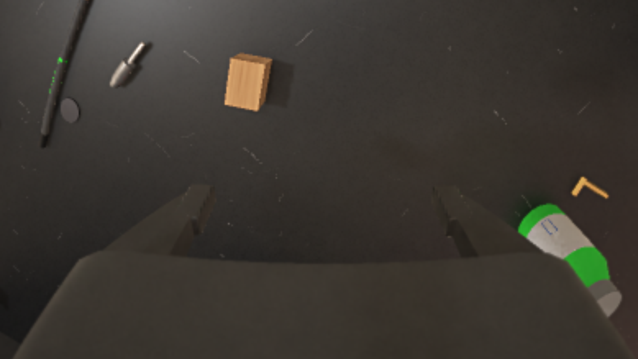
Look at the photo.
To point my fingers straight at the plug at (125, 68), up or down in my image? It has to go up to point at the plug at (125, 68).
Aligning with the block at (248, 81). Lateral correction? Vertical correction? (Unit: millimetres) Approximately 43 mm left and 17 mm up.
If you want to line up with the bottle at (574, 249), is it a left or a right move? For the bottle at (574, 249), it's right.
Please estimate the fingertips' distance from the pen at (63, 63). (Unit: millimetres) Close to 224 mm.
Should the hand be moved left or right to match up with the hex key at (589, 186)? Right for the hex key at (589, 186).
Give the straight-line distance between pixel (402, 172) and the tool tip. (Unit: millimetres) Looks like 133 mm.
